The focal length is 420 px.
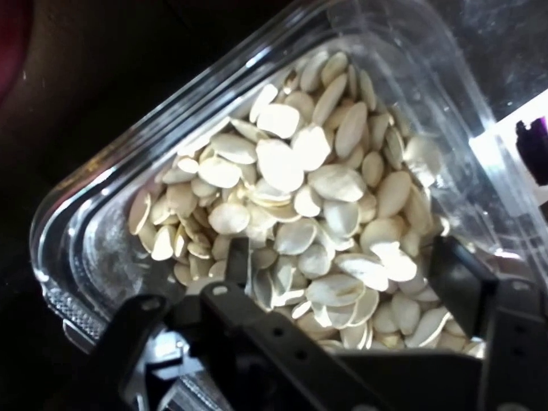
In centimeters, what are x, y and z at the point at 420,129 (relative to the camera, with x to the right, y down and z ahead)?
(5.1, -2.7, 14.8)

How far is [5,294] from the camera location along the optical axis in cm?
19.6

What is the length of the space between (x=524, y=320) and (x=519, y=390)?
0.03m

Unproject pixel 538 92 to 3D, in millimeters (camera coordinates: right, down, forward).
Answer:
(118, -51, 189)

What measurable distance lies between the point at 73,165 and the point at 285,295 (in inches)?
4.19

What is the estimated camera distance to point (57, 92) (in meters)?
0.17

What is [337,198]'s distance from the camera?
150 mm

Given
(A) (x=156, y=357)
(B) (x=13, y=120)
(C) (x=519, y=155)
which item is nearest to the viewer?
(A) (x=156, y=357)

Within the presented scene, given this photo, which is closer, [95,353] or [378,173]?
[95,353]

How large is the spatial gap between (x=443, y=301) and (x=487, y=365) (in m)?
0.08

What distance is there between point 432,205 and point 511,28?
0.09 metres

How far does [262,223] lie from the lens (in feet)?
0.51

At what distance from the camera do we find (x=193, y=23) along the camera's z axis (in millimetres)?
167

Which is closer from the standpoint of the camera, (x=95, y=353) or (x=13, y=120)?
(x=95, y=353)

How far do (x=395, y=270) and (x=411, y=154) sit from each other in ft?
0.15

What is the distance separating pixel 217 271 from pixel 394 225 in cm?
7.0

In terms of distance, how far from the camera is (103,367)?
88 millimetres

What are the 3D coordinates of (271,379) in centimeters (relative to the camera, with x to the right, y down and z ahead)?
(-0.1, 3.6, 8.5)

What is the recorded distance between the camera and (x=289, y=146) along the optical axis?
14.3cm

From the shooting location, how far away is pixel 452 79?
0.18 m

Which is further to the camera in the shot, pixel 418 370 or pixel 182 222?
pixel 182 222

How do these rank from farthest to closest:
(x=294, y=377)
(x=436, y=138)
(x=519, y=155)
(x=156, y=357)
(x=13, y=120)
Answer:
(x=519, y=155) → (x=13, y=120) → (x=436, y=138) → (x=156, y=357) → (x=294, y=377)

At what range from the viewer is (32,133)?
173 mm
